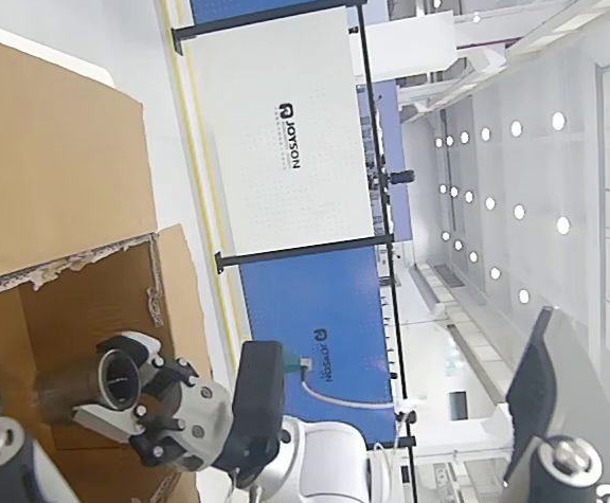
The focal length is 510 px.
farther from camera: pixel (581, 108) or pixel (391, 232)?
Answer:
pixel (581, 108)
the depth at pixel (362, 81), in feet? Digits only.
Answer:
10.3
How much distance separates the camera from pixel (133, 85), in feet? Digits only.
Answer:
8.1
